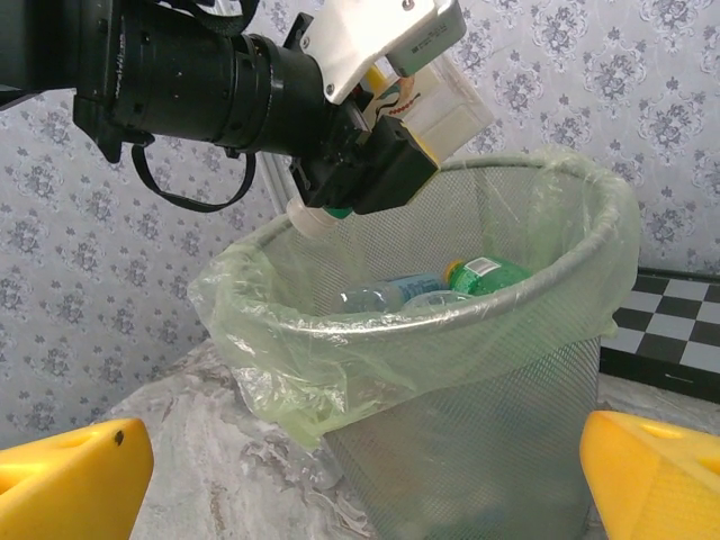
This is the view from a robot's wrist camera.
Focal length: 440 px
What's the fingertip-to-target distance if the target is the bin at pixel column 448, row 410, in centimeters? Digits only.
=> 15.6
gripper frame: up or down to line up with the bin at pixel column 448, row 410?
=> down
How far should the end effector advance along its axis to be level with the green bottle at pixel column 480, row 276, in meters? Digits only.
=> 0.220
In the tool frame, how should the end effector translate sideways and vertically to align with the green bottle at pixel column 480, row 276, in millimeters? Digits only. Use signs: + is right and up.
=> [+87, -69]
